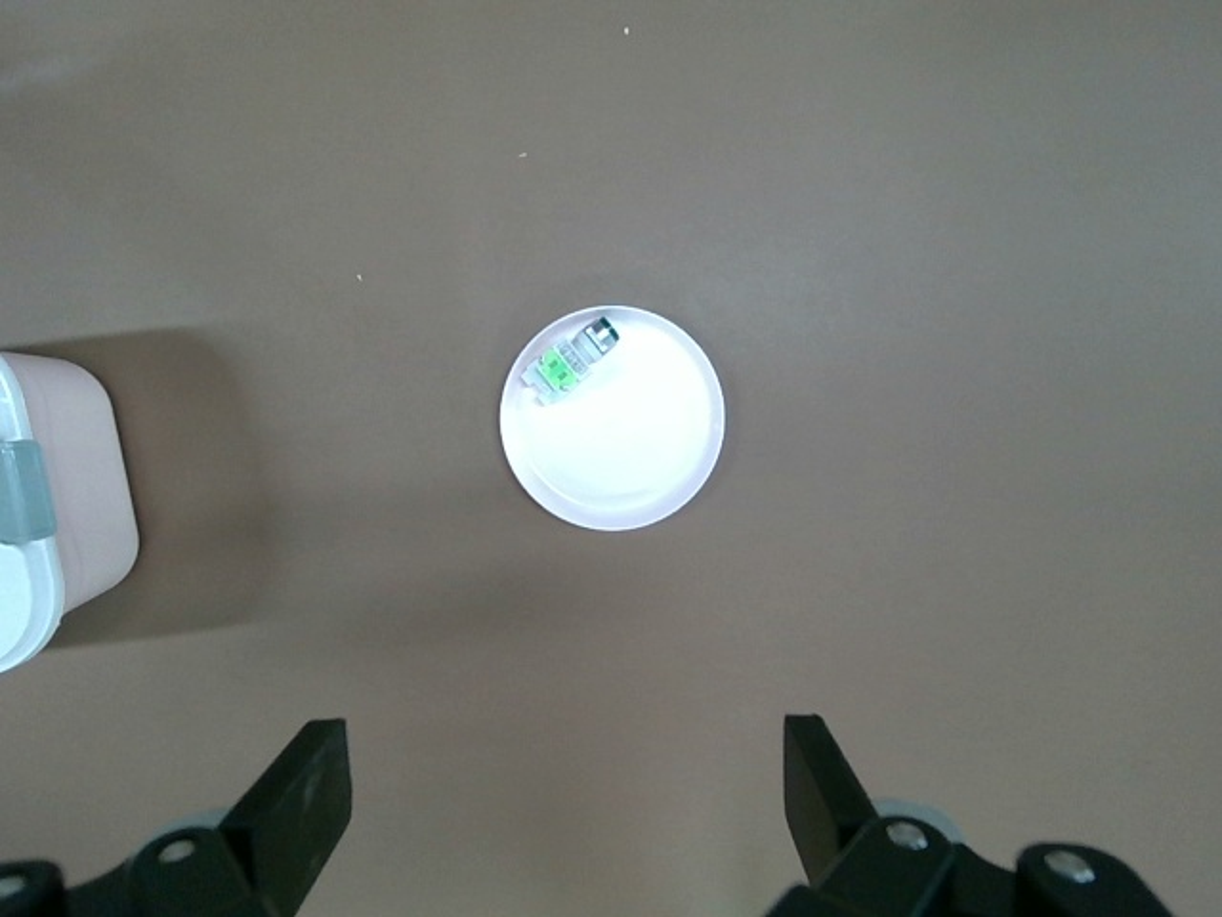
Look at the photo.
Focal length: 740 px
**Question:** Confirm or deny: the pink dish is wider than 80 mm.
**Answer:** Yes

